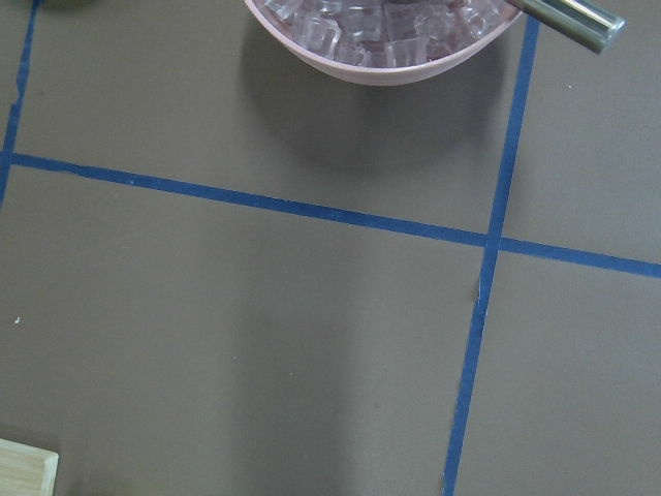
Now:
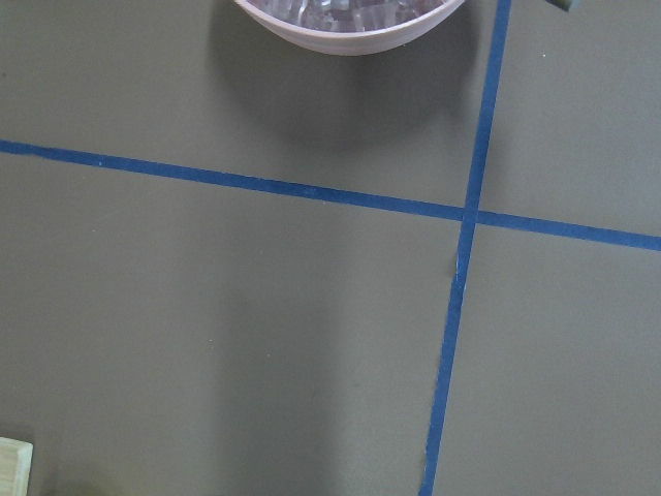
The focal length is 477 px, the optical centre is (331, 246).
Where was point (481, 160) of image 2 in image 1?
[505, 188]
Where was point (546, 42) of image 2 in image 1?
[572, 74]
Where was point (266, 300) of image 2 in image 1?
[290, 319]
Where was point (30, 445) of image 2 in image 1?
[56, 455]
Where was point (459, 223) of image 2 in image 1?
[481, 249]
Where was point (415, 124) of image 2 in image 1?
[441, 151]
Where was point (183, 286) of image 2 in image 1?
[209, 304]
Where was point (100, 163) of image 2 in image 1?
[132, 182]
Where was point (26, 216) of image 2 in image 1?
[59, 231]
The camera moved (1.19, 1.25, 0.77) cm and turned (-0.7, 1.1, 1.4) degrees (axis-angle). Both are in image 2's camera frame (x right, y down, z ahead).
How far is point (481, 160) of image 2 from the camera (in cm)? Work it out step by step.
In image 1: (505, 188)
Lens distortion: small
Without the rotation = (505, 188) rotated by (0.7, -1.1, -1.4) degrees = (493, 178)
Shift in y = 178 - 160 = 18 px
Pixels from centre = 178 - 246 = -68 px
Depth = (focal length * move down - pixels from centre * move ahead) / shift = (477 * 1.25 - (-68) * 0.77) / 18 = (596.25 - (-52.36)) / 18 = 648.61 / 18 = 36.0 cm
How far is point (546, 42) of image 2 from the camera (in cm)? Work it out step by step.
In image 1: (572, 74)
Lens distortion: small
Without the rotation = (572, 74) rotated by (0.7, -1.1, -1.4) degrees = (557, 63)
Shift in y = 63 - 42 = 21 px
Pixels from centre = 63 - 246 = -183 px
Depth = (focal length * move down - pixels from centre * move ahead) / shift = (477 * 1.25 - (-183) * 0.77) / 21 = (596.25 - (-140.91)) / 21 = 737.16 / 21 = 35.1 cm
